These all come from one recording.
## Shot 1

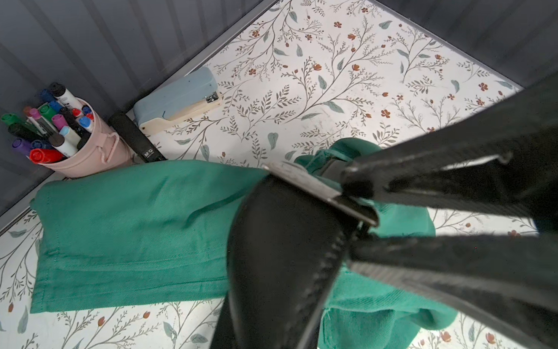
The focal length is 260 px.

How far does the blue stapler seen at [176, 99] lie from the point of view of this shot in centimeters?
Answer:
39.2 centimetres.
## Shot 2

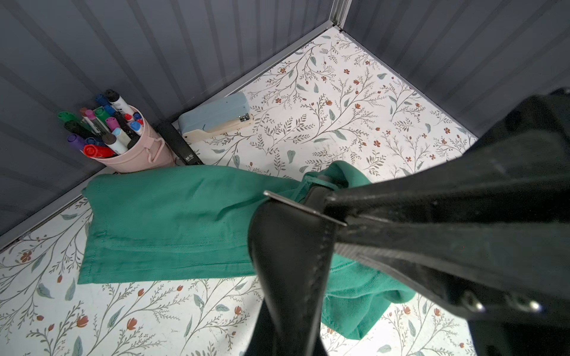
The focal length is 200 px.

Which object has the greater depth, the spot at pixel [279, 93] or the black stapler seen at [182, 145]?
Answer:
The spot at pixel [279, 93].
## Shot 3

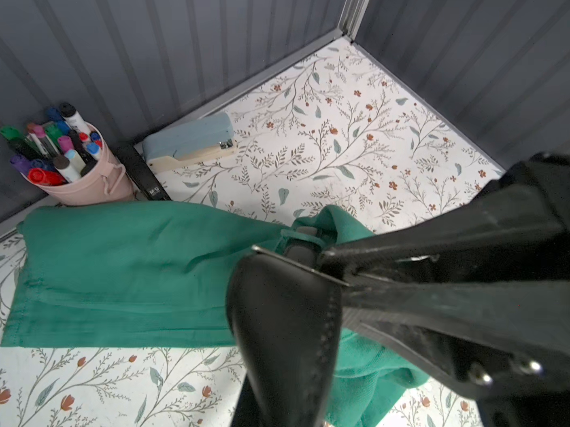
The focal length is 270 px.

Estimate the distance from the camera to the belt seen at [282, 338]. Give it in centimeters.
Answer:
6.7 centimetres.
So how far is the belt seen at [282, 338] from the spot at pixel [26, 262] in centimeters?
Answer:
46.1 centimetres.
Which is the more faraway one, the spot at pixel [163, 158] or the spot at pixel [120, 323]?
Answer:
The spot at pixel [163, 158].
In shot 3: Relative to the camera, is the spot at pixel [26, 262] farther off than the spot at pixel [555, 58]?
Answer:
No.
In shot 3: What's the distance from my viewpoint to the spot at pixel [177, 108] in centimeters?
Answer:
49.8 centimetres.
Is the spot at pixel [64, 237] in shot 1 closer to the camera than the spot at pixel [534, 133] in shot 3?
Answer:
Yes.
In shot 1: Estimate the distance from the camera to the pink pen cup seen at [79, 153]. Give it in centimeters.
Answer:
28.7 centimetres.
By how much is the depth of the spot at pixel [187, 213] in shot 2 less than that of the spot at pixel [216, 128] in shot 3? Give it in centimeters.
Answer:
6.5 centimetres.
